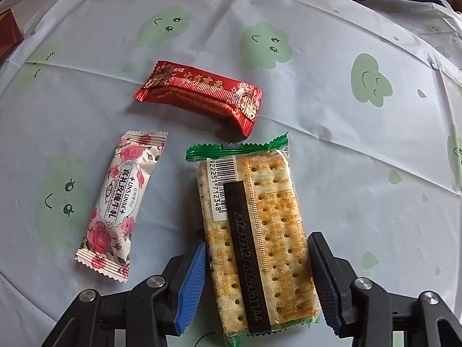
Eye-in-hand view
| the cracker packet @ x=261, y=272 width across (centimeters) | 4.5 |
| closer to viewer the rose-print candy @ x=105, y=248 vs the smaller candy @ x=194, y=89 | rose-print candy |
| depth at the cracker packet @ x=261, y=272 (centimeters) | 10.0 |
